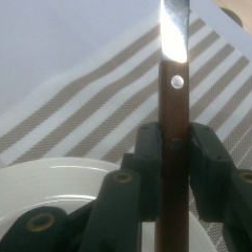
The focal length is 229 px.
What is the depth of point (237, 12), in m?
0.308
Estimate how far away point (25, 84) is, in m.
0.202
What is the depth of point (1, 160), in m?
0.177
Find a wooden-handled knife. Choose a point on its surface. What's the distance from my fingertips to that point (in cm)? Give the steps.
Where the fingertips would meet: pixel (171, 139), depth ≈ 11.2 cm
Wooden-handled knife: pixel (172, 100), depth ≈ 8.6 cm
Forward = object depth - fingertip depth = 8.6 - 11.2 = -2.6 cm
Right of the fingertips ≈ -0.1 cm
Down from the fingertips ≈ -1.6 cm
Distance = √(forward² + right² + down²) = √((-2.6)² + (-0.1)² + (-1.6)²) = 3.1 cm
